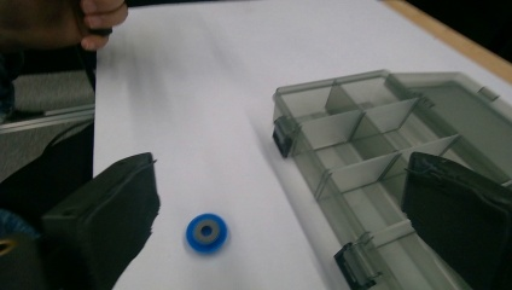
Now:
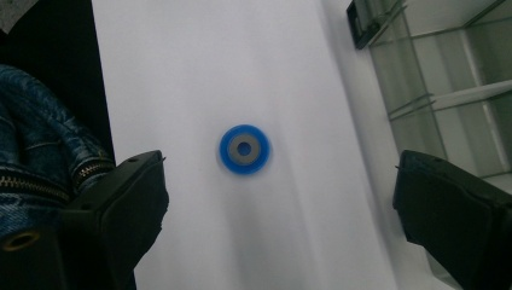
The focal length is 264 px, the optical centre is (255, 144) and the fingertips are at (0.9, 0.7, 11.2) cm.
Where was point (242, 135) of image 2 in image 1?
[205, 220]
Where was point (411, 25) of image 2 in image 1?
[313, 141]
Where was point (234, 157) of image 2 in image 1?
[198, 238]
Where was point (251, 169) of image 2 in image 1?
[212, 246]
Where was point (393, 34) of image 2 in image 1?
[302, 147]
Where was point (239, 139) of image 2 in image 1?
[203, 223]
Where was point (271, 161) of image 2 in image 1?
[228, 241]
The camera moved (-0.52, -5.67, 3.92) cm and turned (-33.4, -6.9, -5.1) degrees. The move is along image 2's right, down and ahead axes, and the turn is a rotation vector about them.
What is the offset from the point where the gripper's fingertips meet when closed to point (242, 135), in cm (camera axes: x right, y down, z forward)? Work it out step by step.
In image 1: (205, 220)
Lens distortion: small
With the camera's turn undone = (205, 220) rotated by (33.4, 6.9, 5.1) degrees = (238, 58)
Shift in y = 58 - 135 = -77 px
Pixels from centre = 58 - 144 = -86 px
Depth = (focal length * move down - pixels from centre * move ahead) / shift = (264 * (-5.67) - (-86) * 3.92) / (-77) = (-1496.88 - (-337.12)) / (-77) = -1159.76 / (-77) = 15.1 cm
Right of the camera = (x - centre x) * depth / focal length = (242 - 255) * 15.1 / 264 = -0.7 cm
Down from the camera = (y - centre y) * depth / focal length = (135 - 144) * 15.1 / 264 = -0.5 cm
From the fingertips = (right, down, depth) - fingertips = (-0.7, -0.5, 15.1) - (0.9, 0.7, 11.2) = (-1.6, -1.2, 3.9) cm
If I closed now, would that point be between the fingertips? no
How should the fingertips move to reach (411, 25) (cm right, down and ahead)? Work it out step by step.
In image 1: (313, 141)
Lens distortion: small
With the camera's turn undone = (313, 141) rotated by (33.4, 6.9, 5.1) degrees = (372, -29)
Shift in y = -29 - 25 = -54 px
Pixels from centre = -29 - 144 = -173 px
Depth = (focal length * move down - pixels from centre * move ahead) / shift = (264 * (-5.67) - (-173) * 3.92) / (-54) = (-1496.88 - (-678.16)) / (-54) = -818.72 / (-54) = 15.2 cm
Right of the camera = (x - centre x) * depth / focal length = (411 - 255) * 15.2 / 264 = 9.0 cm
Down from the camera = (y - centre y) * depth / focal length = (25 - 144) * 15.2 / 264 = -6.9 cm
From the fingertips = (right, down, depth) - fingertips = (9.0, -6.9, 15.2) - (0.9, 0.7, 11.2) = (8.1, -7.6, 4.0) cm
If I closed now, would that point be between the fingertips? no
